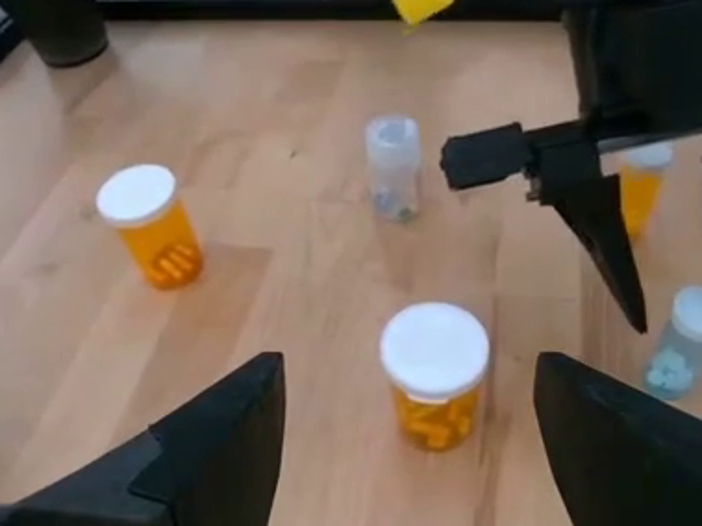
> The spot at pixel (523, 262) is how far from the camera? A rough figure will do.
Roughly 36 cm
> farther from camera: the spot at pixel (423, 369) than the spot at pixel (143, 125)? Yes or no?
No
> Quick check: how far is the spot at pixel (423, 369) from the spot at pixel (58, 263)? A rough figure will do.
Roughly 28 cm
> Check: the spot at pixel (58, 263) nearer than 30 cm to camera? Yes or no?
No
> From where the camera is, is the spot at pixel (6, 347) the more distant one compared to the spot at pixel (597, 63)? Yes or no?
Yes
